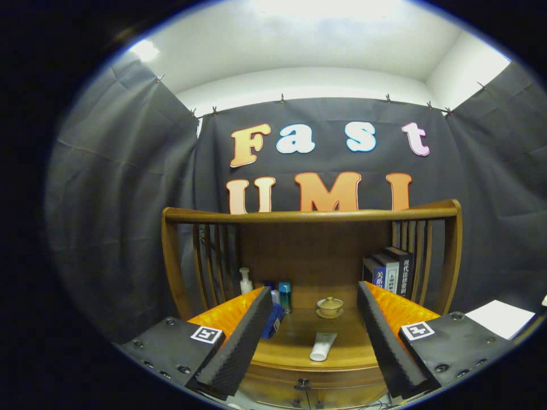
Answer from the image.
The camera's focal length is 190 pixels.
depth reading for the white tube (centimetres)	33
